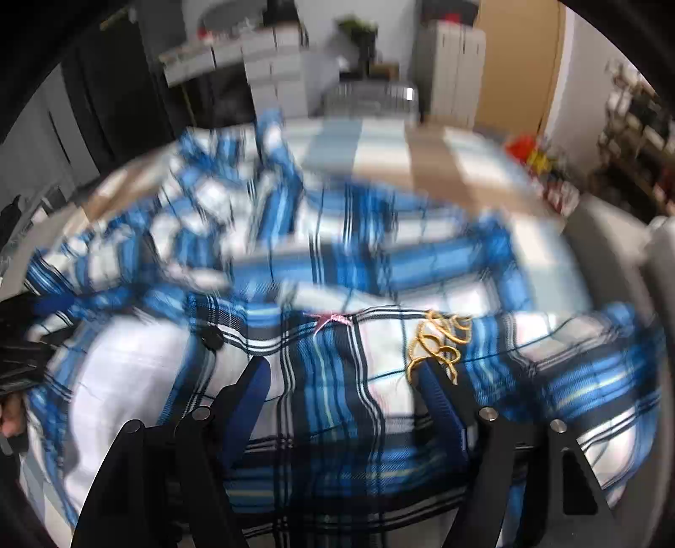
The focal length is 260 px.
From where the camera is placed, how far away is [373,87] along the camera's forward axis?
0.879 meters

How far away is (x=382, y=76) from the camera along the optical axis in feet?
3.441

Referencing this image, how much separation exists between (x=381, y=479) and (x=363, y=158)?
0.290m

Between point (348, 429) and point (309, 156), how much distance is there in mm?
278

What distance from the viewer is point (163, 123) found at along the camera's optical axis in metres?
1.137

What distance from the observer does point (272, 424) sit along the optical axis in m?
0.107

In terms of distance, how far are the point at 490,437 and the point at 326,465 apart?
7.1 centimetres

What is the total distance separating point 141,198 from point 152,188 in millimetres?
22

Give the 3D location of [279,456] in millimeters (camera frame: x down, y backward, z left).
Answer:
(75, -97, 30)

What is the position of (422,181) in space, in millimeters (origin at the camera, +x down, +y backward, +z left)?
(-109, -236, -78)

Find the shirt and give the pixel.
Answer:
(337, 269)

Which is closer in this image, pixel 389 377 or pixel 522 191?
pixel 389 377

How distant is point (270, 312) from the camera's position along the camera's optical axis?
144mm

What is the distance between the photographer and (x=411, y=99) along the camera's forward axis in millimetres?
887

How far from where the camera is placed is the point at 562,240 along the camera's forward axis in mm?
191

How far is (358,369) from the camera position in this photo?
12.1cm

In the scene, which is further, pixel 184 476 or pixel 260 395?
pixel 260 395

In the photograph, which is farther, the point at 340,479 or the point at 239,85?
the point at 239,85
